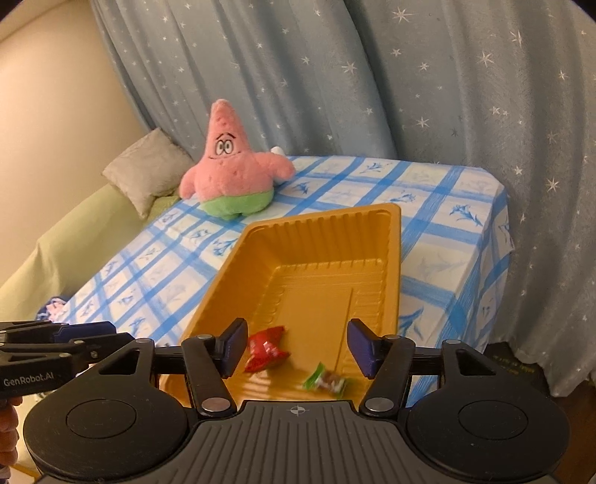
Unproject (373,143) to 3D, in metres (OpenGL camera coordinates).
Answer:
(0.176, 0.263, -0.588)

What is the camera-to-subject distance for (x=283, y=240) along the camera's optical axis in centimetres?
38.6

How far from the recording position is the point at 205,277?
1.526ft

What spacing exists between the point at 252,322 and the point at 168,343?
145mm

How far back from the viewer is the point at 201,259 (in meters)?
0.513

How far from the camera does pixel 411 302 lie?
0.286m

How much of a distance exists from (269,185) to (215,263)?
18.8cm

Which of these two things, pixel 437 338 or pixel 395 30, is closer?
pixel 437 338

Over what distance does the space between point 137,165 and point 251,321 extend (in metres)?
1.350

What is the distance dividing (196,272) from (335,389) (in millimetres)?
350

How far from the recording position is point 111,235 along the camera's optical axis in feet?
4.231

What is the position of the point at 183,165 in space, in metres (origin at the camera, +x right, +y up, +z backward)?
(-0.624, 0.506, -1.377)

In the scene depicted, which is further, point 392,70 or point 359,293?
point 392,70

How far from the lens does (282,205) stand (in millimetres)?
567

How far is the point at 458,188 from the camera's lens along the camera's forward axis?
1.361 ft

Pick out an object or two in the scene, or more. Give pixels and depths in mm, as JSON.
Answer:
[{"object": "red snack", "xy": [266, 348], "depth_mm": 265}, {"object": "green candy", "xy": [328, 380], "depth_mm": 237}, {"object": "tray", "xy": [324, 231], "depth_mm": 359}]

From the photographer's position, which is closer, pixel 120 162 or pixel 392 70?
pixel 392 70

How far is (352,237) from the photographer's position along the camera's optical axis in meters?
0.348
